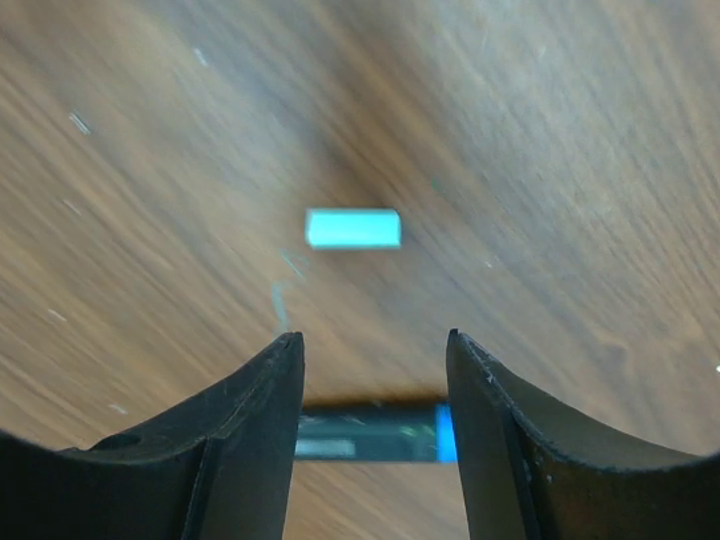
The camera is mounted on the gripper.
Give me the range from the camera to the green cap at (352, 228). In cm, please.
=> Approx. 17.5 cm.
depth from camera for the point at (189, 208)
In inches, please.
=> Approx. 7.2 in.
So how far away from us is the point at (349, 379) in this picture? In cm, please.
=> Approx. 21.4 cm.
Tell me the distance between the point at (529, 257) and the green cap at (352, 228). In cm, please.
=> Approx. 6.4 cm.
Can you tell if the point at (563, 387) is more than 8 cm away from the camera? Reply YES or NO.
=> YES.
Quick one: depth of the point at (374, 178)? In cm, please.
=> Approx. 17.4 cm.
